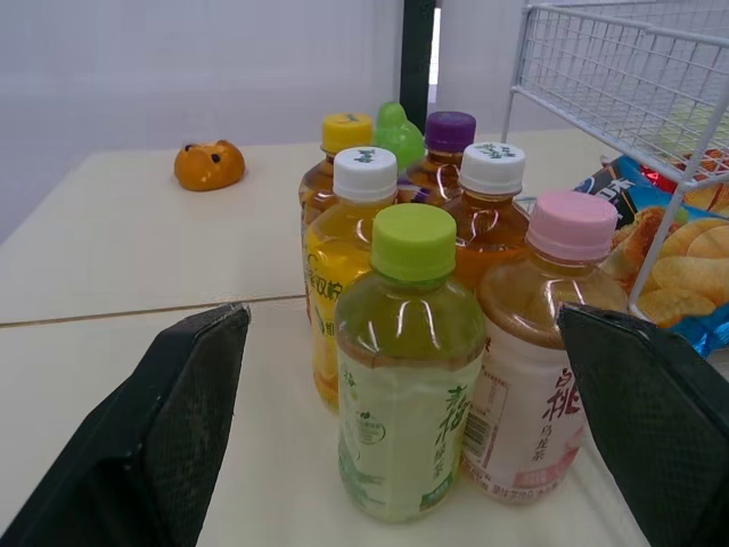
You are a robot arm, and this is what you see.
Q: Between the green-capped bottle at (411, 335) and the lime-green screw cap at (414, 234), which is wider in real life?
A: the green-capped bottle
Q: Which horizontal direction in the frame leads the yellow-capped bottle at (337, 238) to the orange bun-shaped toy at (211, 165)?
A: left
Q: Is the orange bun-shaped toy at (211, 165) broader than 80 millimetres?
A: no
